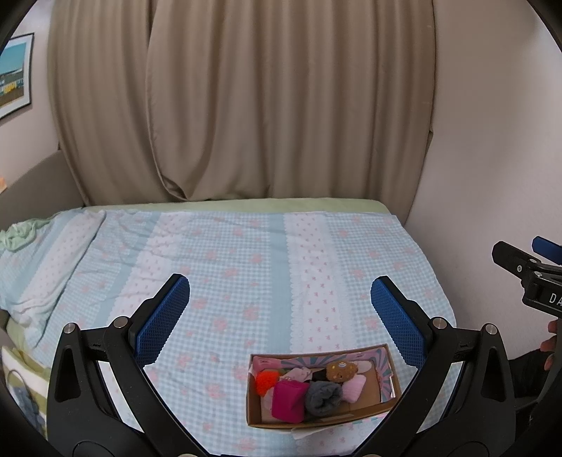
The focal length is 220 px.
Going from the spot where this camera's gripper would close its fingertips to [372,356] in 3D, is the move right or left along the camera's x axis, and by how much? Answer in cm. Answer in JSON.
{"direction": "right", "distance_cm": 23.1}

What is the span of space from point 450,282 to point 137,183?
1.528 metres

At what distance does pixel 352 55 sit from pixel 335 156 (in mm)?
504

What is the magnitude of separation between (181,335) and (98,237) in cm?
74.2

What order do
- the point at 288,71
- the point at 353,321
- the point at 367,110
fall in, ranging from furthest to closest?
the point at 367,110 → the point at 288,71 → the point at 353,321

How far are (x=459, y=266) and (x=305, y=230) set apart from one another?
2.364 ft

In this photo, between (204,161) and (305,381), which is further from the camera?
(204,161)

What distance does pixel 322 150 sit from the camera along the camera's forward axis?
94.0 cm

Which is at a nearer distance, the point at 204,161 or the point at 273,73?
the point at 273,73

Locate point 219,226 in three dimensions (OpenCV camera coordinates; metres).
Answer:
(-0.270, 0.034, 0.930)

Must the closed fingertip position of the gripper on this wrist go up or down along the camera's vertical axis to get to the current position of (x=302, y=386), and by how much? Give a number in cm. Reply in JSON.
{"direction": "down", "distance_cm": 30.9}

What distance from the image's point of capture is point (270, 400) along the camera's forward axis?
36.1 cm

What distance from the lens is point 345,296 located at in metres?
0.661

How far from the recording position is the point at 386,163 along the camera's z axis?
0.992 metres

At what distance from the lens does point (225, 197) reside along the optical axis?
3.326 feet

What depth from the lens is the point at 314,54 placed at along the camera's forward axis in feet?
2.301

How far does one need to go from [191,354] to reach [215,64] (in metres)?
0.988

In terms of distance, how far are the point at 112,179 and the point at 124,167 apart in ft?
0.508

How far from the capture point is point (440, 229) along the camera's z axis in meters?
0.821

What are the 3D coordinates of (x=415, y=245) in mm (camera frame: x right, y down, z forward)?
(606, 122, 833)

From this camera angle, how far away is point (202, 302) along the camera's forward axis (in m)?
0.624

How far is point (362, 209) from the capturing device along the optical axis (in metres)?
1.061

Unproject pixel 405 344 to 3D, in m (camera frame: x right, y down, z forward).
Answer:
(0.054, 0.054, 0.070)

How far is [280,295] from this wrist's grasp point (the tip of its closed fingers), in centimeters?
57.8

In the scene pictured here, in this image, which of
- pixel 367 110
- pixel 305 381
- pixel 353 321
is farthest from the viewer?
pixel 367 110

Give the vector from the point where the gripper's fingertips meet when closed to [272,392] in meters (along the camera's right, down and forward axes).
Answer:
(-0.019, 0.356, 0.238)

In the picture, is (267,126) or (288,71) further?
(267,126)
